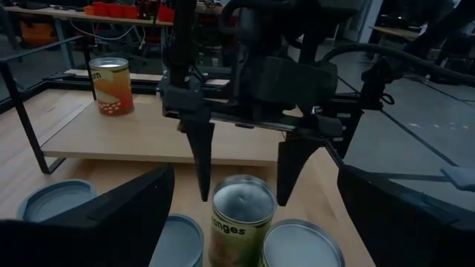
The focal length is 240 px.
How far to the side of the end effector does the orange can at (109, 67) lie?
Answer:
9.5 in left, approximately.
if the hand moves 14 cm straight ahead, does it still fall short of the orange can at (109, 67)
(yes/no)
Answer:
yes
